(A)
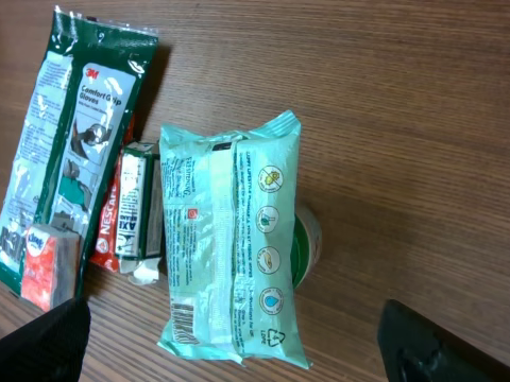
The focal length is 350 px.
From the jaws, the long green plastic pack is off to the left as seen in the photo.
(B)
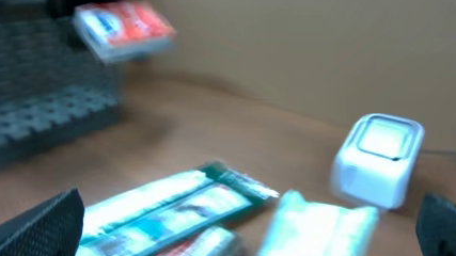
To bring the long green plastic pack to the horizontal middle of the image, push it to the left.
